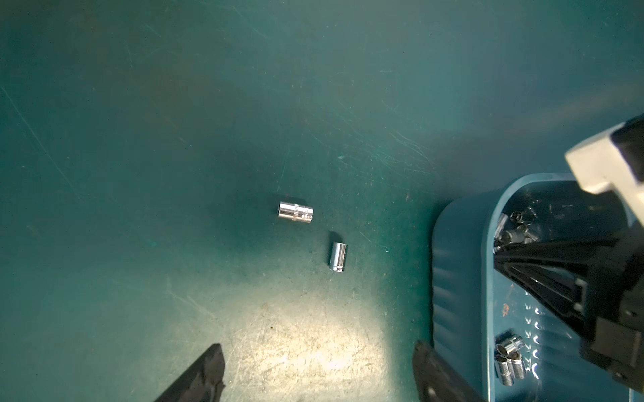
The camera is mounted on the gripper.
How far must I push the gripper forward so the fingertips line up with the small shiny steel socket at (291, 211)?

Roughly 0.083 m.

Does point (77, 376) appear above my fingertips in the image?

No.

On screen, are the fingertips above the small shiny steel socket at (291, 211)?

No.

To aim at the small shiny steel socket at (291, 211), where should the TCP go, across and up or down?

Left by 0.020 m and up by 0.012 m.

